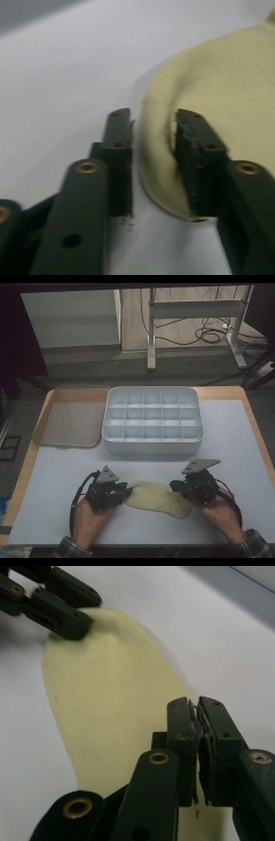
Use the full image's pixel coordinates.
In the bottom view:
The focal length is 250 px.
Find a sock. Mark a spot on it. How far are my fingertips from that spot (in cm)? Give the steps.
Where the fingertips would meet: pixel (191, 717), depth ≈ 11.2 cm
Sock: pixel (106, 691), depth ≈ 16.3 cm
Forward = object depth - fingertip depth = 16.3 - 11.2 = 5.1 cm
Right of the fingertips ≈ -5.2 cm
Down from the fingertips ≈ -1.4 cm
Straight-line distance = √(forward² + right² + down²) = √(5.1² + (-5.2)² + (-1.4)²) = 7.4 cm
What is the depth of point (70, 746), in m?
0.150
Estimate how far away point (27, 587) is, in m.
0.223
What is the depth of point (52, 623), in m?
0.172
